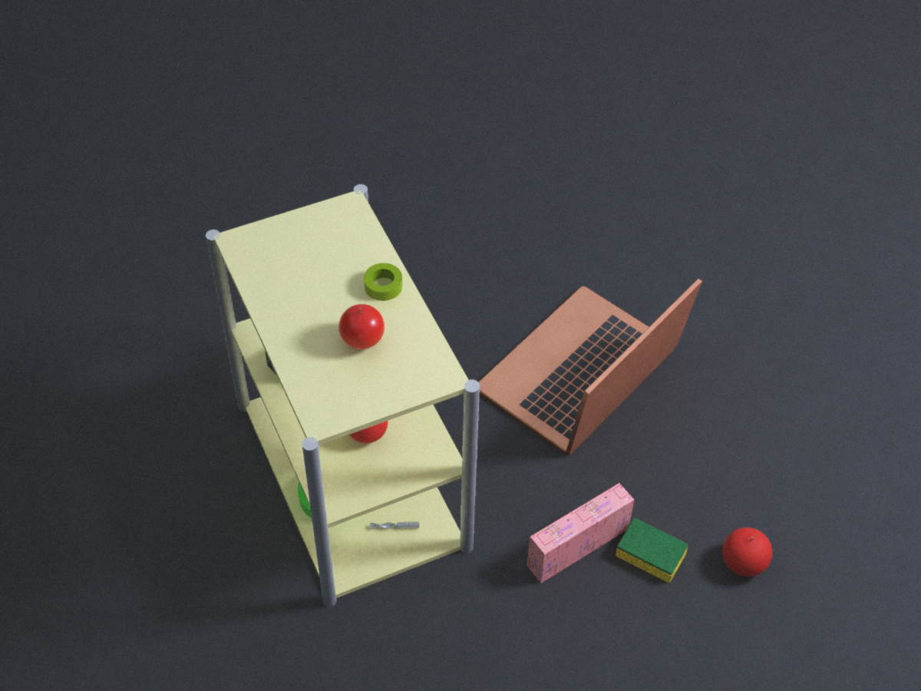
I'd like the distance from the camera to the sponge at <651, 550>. 2.20m
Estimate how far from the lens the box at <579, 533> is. 2.15m
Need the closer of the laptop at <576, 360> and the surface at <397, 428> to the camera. The surface at <397, 428>
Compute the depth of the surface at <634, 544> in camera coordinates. 2.20m
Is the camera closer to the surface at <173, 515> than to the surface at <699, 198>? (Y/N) Y
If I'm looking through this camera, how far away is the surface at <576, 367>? 2.44m
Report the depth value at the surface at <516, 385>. 2.42m
